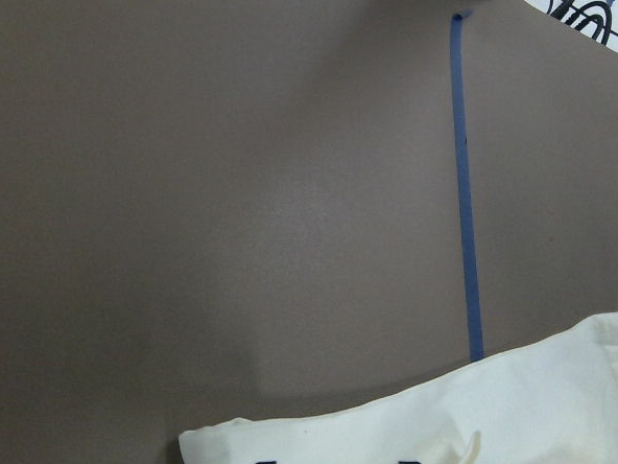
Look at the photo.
A string stretched from the point at (201, 115) to the point at (138, 144) would measure 3.5 cm.
From where the picture was taken, the point at (546, 302) is about 30.5 cm away.
The z-distance from the camera to the point at (433, 239) is 27.8 cm.
Measured from the camera, the point at (138, 144) is 21.6 cm away.
From where the picture was taken, the point at (481, 215) is about 30.2 cm away.
Measured point to point, the point at (433, 239) and the point at (4, 229) are 20.9 cm apart.
In this image, the depth of the point at (362, 188) is roughly 26.5 cm.
